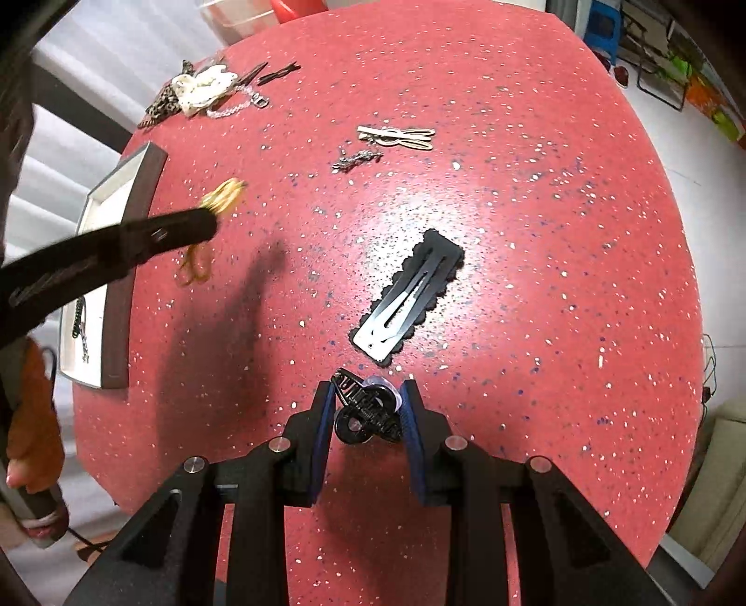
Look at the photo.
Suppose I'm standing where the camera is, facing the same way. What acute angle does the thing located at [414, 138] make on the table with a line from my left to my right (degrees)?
11°
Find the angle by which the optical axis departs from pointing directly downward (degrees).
16°
